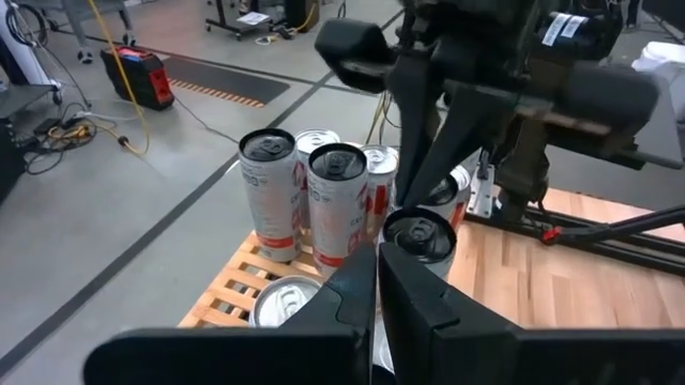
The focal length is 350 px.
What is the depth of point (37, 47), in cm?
248.5
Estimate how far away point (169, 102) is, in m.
2.680
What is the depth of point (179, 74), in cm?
312.8
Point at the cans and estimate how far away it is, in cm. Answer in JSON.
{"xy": [337, 203], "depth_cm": 31.7}
